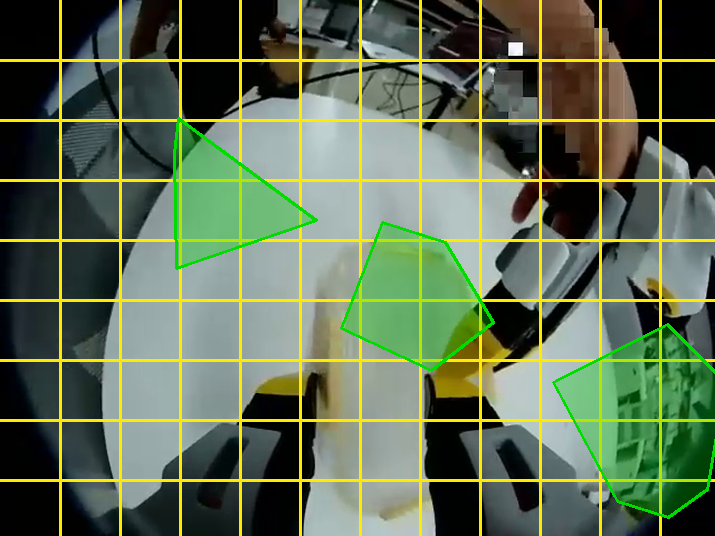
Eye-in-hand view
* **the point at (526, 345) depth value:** 12.4 cm.
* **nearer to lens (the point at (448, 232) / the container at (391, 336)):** The container at (391, 336).
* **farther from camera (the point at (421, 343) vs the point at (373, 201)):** The point at (373, 201).
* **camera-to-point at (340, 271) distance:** 22.5 cm.
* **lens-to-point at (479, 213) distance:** 39.4 cm.
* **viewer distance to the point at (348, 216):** 26.4 cm.
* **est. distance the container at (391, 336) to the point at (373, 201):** 17.0 cm.
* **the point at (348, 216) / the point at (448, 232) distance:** 14.9 cm.
